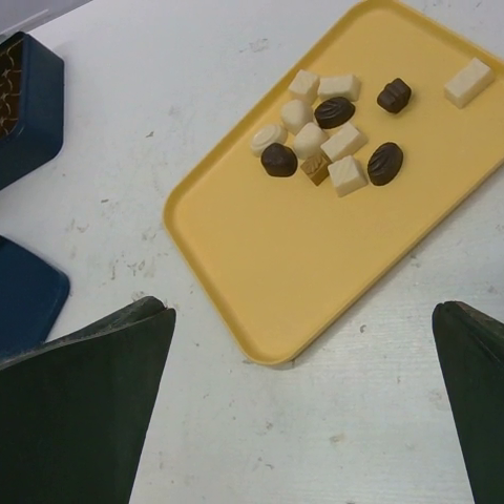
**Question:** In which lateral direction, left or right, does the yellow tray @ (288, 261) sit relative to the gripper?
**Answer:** Left!

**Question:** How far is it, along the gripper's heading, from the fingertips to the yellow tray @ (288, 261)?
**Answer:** That'd be 16.2 centimetres.

